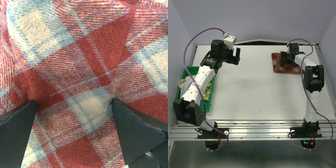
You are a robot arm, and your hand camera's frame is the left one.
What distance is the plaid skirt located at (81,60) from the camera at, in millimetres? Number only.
132
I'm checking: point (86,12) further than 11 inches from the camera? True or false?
False.
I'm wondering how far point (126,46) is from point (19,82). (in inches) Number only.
4
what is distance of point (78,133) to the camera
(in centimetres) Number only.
15
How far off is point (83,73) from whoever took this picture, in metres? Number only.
0.13
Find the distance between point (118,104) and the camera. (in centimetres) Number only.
13
